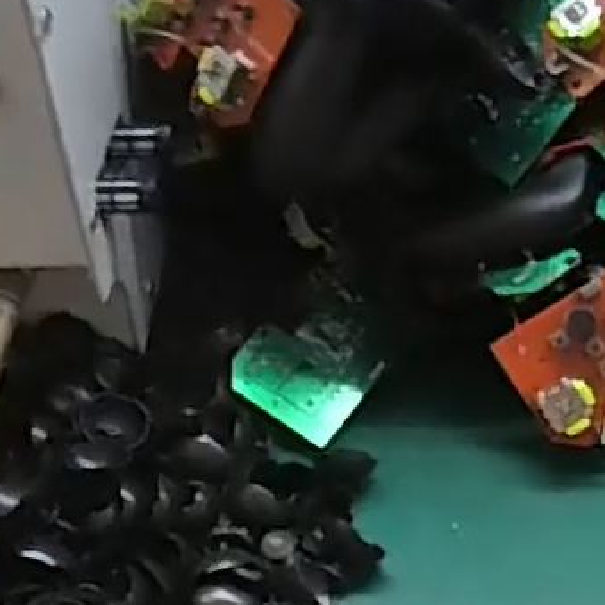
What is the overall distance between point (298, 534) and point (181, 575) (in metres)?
0.048

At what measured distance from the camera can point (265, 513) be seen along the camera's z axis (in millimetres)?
407

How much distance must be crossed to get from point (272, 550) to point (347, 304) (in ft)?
0.440

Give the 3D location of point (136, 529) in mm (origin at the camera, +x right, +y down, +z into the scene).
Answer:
(-62, 85, 397)

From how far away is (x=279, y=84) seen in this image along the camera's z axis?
0.408 metres

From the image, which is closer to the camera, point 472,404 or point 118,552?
point 118,552

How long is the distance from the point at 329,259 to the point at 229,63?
0.118 meters

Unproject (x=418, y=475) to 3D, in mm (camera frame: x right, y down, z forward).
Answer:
(48, 72, 439)

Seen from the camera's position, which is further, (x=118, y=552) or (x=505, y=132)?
(x=505, y=132)

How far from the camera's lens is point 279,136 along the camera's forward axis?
1.354 ft

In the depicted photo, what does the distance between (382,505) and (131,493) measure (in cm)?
10.0

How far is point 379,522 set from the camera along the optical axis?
0.420 m

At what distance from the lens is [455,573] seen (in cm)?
40.2

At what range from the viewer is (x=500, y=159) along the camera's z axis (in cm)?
44.9

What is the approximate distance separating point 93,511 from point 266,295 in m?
0.136

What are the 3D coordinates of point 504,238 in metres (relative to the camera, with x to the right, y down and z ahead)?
(0.086, -0.027, 0.457)

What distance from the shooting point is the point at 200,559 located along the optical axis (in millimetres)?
387

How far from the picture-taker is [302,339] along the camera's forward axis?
1.561 feet

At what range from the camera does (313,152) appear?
0.415 meters

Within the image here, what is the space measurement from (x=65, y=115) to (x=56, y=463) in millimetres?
129
